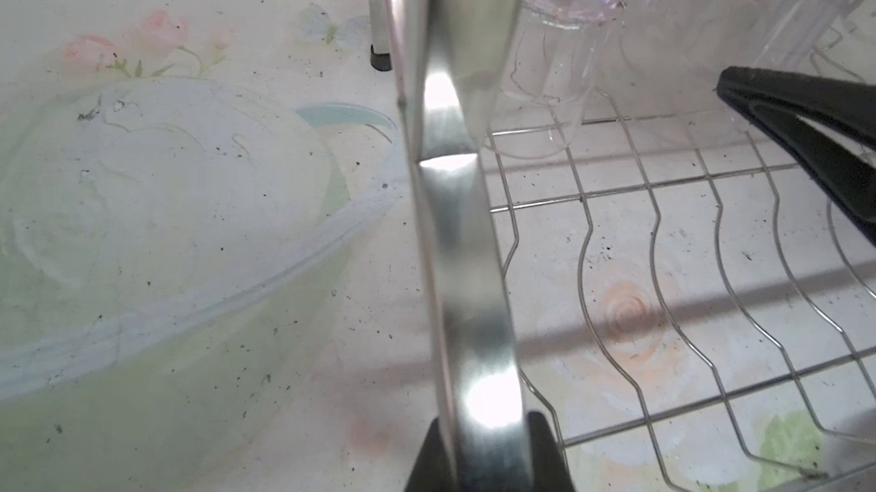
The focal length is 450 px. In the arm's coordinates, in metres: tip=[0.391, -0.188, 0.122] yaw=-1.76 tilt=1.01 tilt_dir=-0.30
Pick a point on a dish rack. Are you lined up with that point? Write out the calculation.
Dish rack: pixel (732, 315)
Where the gripper would land if it went straight down: (485, 446)
Gap right in the image ≈ 0.152 m
Gap up in the image ≈ 0.061 m
Image right, in the arm's axes = (cos(yaw), sin(yaw)) = (cos(-1.76), sin(-1.76)) = (-0.188, -0.982)
Image up, in the arm's axes = (-sin(yaw), cos(yaw)) = (0.982, -0.188)
Move = gap right * image right + gap up * image up = 0.152 * (-0.188, -0.982) + 0.061 * (0.982, -0.188) = (0.031, -0.161) m
Target = tip + move = (0.391, -0.188) + (0.031, -0.161) = (0.422, -0.349) m
Distance to move = sqrt(0.031^2 + (-0.161)^2) = 0.164 m
Lined up (within 0.02 m)? 0.164 >= 0.02, so no
